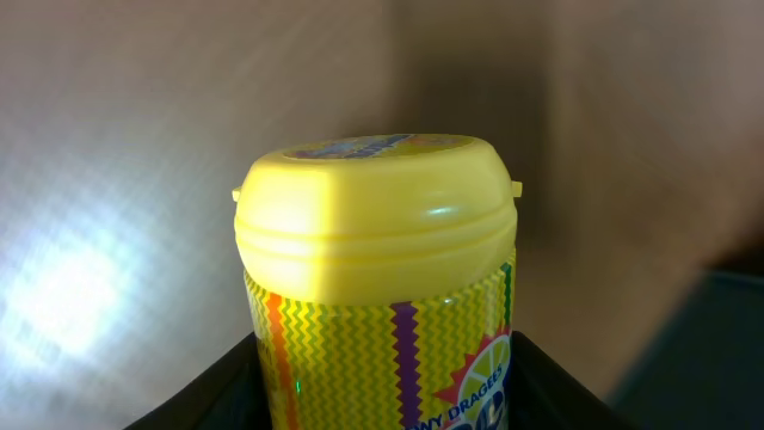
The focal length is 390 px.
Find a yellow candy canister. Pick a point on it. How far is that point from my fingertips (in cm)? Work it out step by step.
Where the fingertips would meet: pixel (382, 353), depth ≈ 9.5 cm
Yellow candy canister: pixel (375, 225), depth ≈ 6.1 cm
Forward = object depth - fingertip depth = 6.1 - 9.5 = -3.4 cm
Right of the fingertips ≈ -0.1 cm
Down from the fingertips ≈ -3.2 cm
Distance = sqrt(forward^2 + right^2 + down^2) = sqrt((-3.4)^2 + (-0.1)^2 + (-3.2)^2) = 4.7 cm
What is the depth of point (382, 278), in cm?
6.2
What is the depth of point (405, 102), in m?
0.157
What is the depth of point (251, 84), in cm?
14.0
